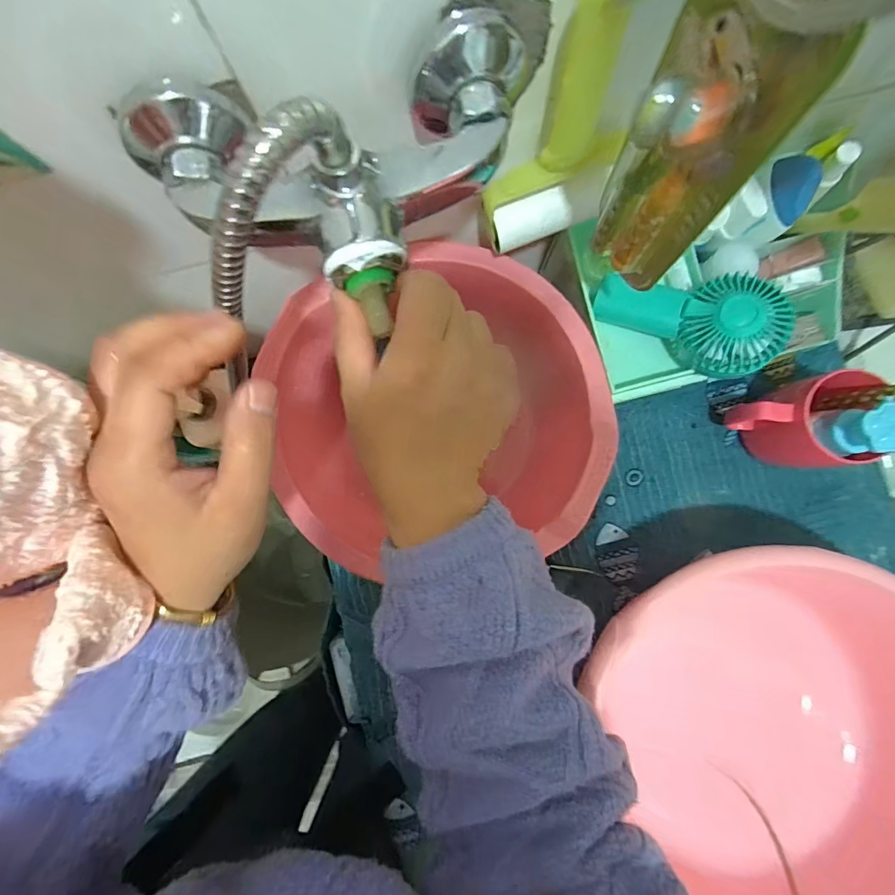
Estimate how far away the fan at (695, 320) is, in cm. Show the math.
Opposite edges: (595, 319), (796, 319)
Physical size ~ 16.4 cm
Size in the image = 796 - 595 = 201 px
Focal length ~ 460 px
Depth = focal length * physical size / size in the image = 460 * 16.4 / 201 = 37.5 cm
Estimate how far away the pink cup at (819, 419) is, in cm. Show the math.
Opposite edges: (723, 419), (894, 419)
Physical size ~ 16.6 cm
Size in the image = 894 - 723 = 171 px
Depth = focal length * physical size / size in the image = 460 * 16.6 / 171 = 44.7 cm
